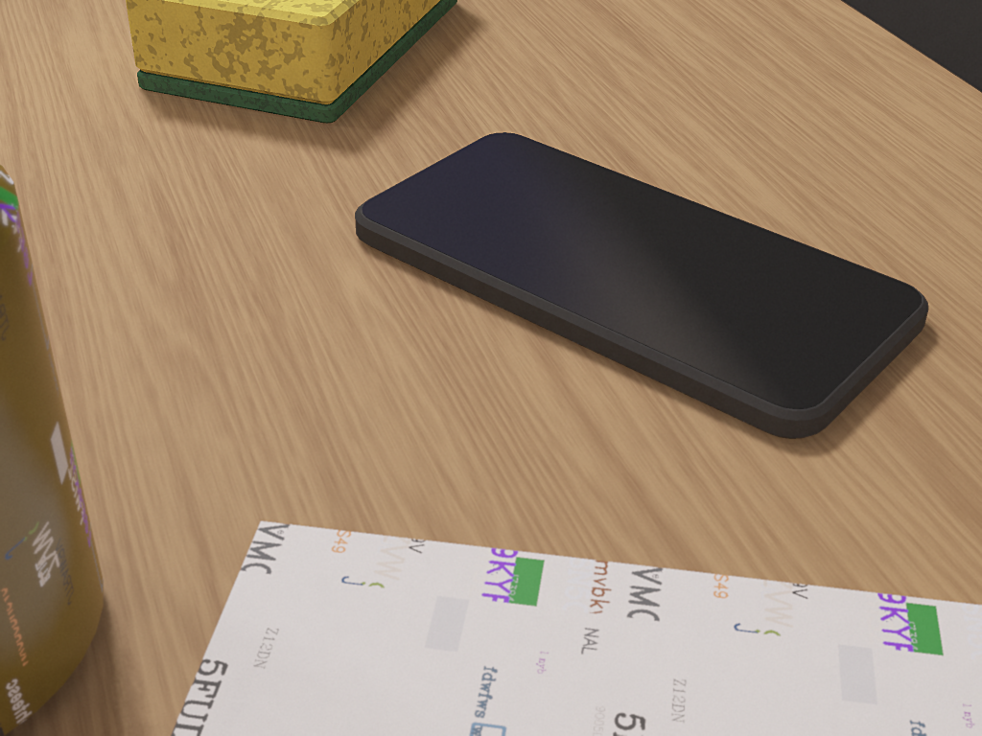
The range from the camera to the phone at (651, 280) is 338 mm.
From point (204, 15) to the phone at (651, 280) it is 172 mm.
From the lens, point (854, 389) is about 309 mm away.
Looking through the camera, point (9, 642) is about 219 mm away.
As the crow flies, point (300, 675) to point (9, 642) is 52 mm.
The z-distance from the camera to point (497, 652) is 251 mm.
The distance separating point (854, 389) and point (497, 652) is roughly 111 mm.
